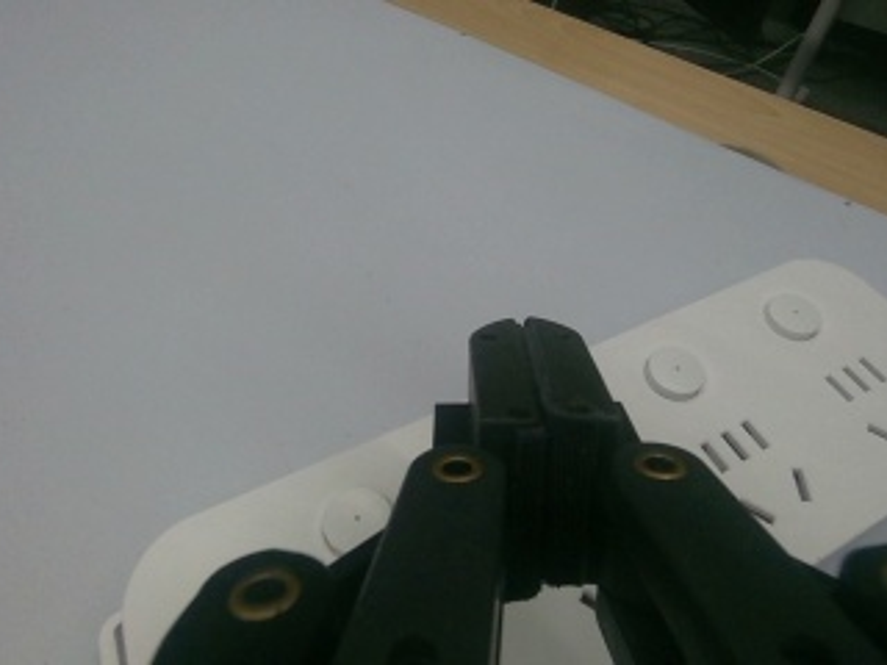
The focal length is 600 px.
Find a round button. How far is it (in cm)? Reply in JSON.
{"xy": [677, 378], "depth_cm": 14.6}
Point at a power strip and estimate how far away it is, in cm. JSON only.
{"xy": [791, 380], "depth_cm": 15.0}
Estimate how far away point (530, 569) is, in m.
0.077
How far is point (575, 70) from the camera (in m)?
0.322
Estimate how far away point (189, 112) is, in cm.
25.9
